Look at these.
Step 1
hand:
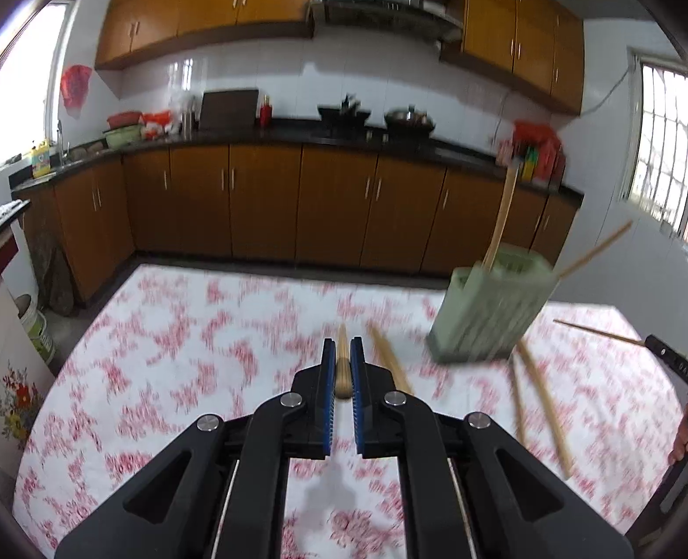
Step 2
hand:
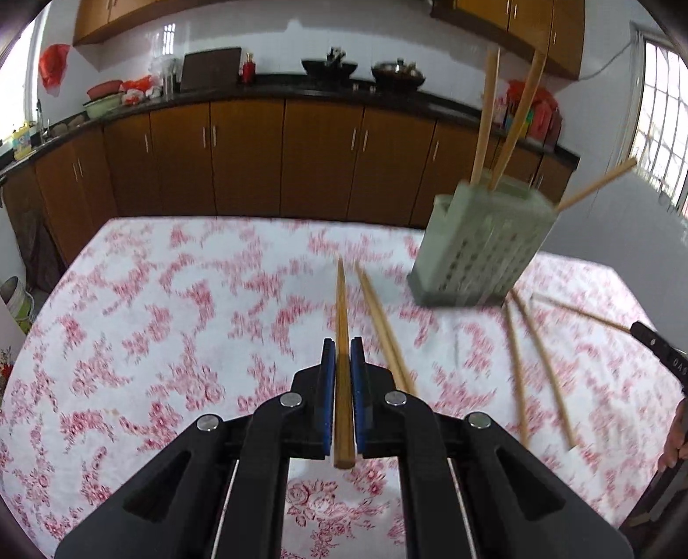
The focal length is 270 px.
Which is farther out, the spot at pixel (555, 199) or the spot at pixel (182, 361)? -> The spot at pixel (555, 199)
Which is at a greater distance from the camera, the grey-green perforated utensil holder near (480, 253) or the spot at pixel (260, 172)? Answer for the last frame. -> The spot at pixel (260, 172)
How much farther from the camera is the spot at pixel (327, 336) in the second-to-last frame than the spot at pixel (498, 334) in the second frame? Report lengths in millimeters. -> 64 mm
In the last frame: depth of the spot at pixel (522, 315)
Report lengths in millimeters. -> Approx. 304 mm
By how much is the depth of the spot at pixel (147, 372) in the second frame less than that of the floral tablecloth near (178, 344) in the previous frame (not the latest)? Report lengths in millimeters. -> 102 mm
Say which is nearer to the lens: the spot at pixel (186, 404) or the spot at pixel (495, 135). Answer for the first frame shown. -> The spot at pixel (186, 404)
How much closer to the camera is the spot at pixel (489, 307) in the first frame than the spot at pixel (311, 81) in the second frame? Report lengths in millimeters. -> 995 mm
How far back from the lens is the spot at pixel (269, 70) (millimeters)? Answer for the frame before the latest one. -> Approx. 1396 mm
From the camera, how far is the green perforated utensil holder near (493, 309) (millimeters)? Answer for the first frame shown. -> Approx. 266 mm
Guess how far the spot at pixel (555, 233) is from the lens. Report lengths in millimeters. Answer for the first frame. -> Approx. 1507 mm
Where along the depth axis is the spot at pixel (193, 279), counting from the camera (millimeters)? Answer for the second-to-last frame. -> Approx. 389 mm
